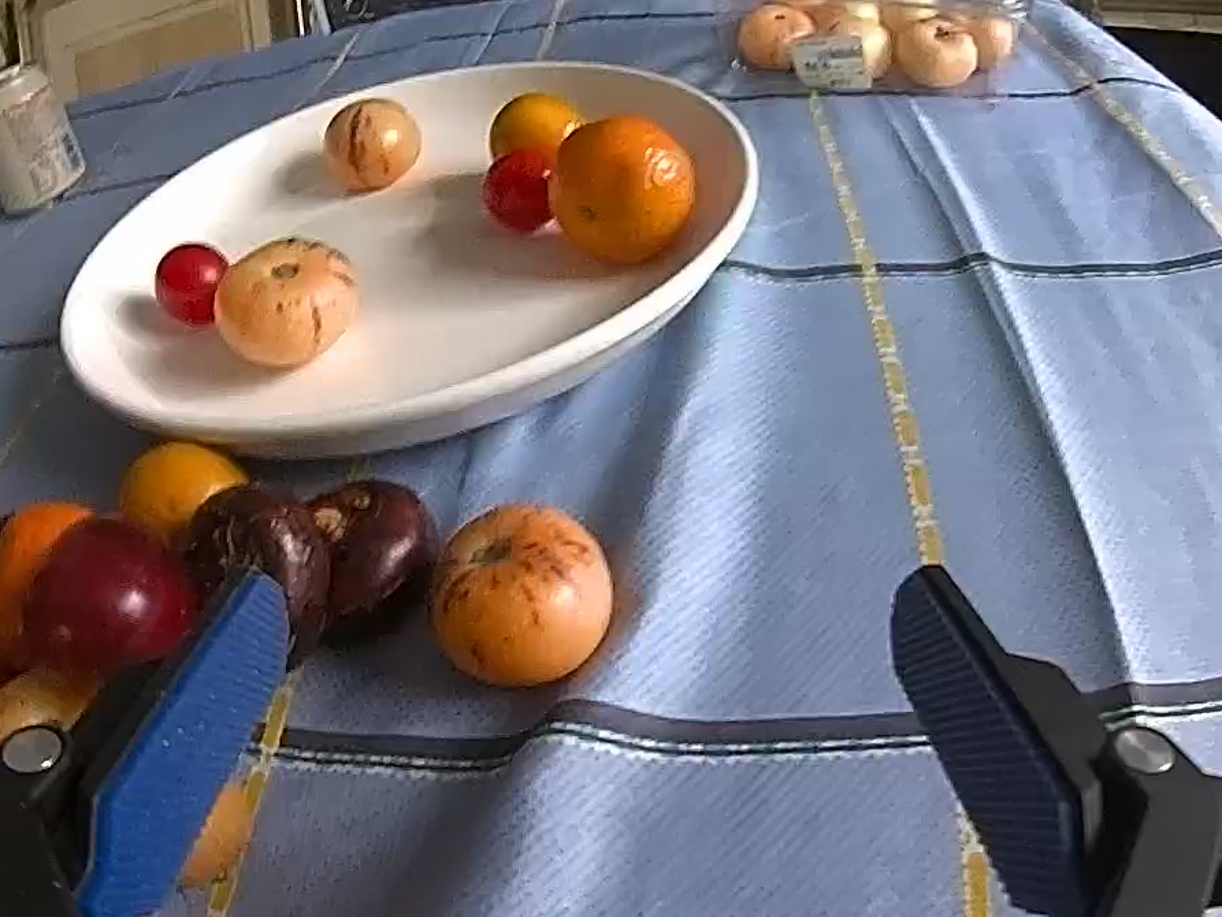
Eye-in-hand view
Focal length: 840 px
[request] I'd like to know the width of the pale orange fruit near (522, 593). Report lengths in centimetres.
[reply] Maybe 3.7 cm.
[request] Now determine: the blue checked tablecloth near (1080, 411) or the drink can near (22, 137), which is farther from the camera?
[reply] It's the drink can.
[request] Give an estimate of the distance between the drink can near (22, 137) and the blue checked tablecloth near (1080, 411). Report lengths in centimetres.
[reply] The distance is about 56.7 cm.
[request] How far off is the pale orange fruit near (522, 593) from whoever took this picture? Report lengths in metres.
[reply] Estimated at 0.160 m.
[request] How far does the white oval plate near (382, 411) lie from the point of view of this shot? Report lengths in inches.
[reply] Around 7.7 in.
